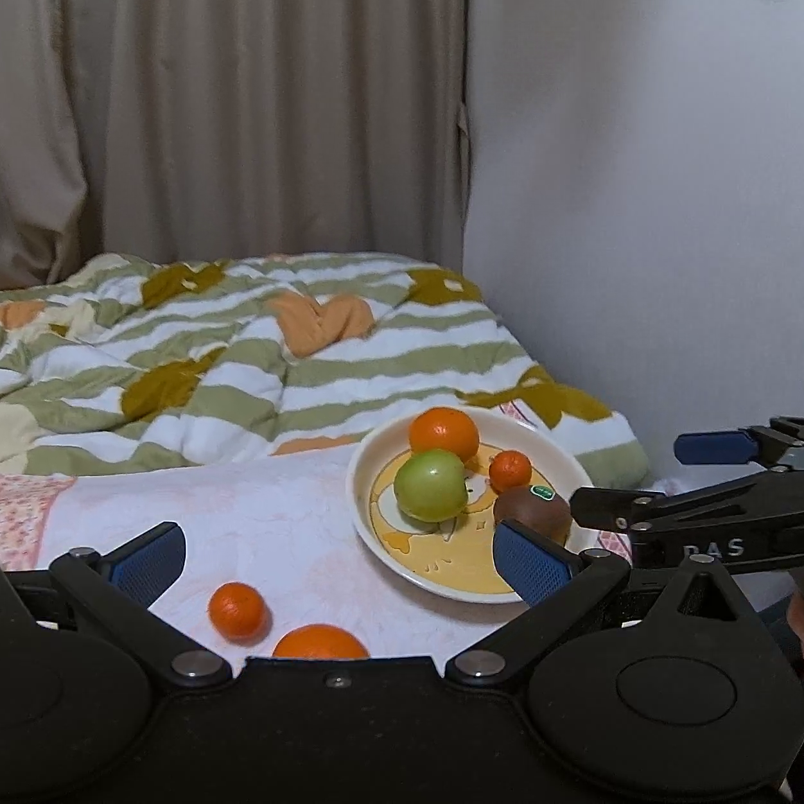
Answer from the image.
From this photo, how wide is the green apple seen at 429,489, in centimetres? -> 5.1 centimetres or so.
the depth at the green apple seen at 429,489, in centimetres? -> Its depth is about 33.4 centimetres.
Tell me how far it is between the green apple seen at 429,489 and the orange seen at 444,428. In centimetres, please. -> Roughly 6.6 centimetres in a straight line.
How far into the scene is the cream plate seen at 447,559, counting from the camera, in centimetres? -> I'd say 33.2 centimetres.
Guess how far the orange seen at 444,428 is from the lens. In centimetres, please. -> About 38.1 centimetres from the camera.
